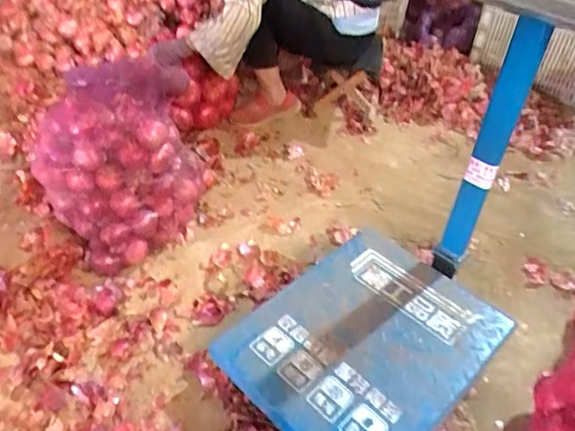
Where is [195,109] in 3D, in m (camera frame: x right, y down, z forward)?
(-0.339, -0.390, 1.829)

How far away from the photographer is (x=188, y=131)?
1.869 meters

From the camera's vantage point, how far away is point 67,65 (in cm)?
227.3

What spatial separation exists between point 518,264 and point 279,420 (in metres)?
0.828

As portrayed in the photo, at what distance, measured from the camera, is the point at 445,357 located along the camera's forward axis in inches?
38.41

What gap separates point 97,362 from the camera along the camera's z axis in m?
1.070

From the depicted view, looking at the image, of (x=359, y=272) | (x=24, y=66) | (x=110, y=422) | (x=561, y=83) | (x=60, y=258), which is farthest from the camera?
(x=24, y=66)

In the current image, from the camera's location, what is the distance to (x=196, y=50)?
67.71 inches

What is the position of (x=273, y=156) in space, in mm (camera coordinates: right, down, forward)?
(-49, -213, 1780)

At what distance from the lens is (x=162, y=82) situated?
1267mm

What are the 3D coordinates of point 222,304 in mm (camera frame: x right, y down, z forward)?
(-160, 218, 1214)

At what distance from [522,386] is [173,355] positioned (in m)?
0.750

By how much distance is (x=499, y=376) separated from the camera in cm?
107.6

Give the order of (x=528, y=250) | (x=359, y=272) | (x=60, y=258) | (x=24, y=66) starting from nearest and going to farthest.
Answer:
(x=359, y=272)
(x=60, y=258)
(x=528, y=250)
(x=24, y=66)

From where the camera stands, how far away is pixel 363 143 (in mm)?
1882

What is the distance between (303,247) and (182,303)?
1.236ft

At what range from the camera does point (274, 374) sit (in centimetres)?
94.0

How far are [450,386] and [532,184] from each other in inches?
38.16

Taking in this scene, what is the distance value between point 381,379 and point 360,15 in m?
1.721

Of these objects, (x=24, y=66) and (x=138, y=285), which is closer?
(x=138, y=285)

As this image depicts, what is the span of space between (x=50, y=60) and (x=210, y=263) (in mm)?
1530

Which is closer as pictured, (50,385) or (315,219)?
(50,385)
